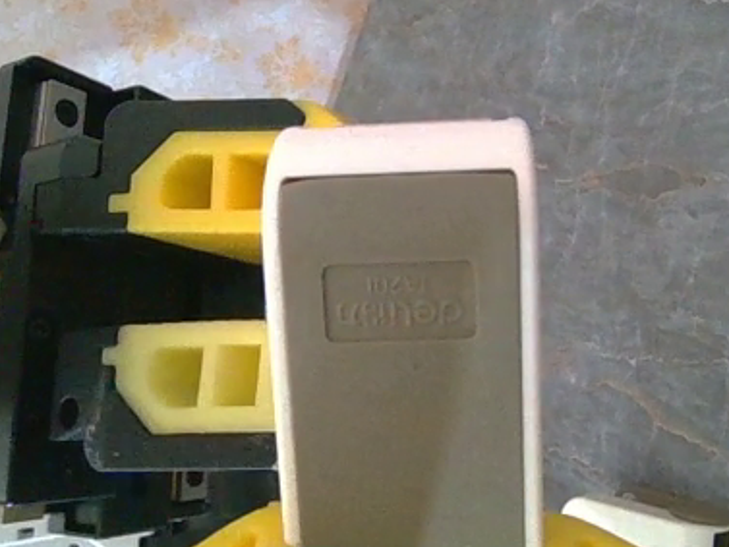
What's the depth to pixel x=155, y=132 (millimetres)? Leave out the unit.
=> 149
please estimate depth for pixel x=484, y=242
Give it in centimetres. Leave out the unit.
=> 7.5
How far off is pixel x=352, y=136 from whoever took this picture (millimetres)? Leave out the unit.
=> 79
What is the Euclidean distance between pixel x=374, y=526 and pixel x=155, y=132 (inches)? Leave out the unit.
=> 3.7
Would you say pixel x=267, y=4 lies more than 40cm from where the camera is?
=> Yep
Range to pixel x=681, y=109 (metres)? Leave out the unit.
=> 0.335
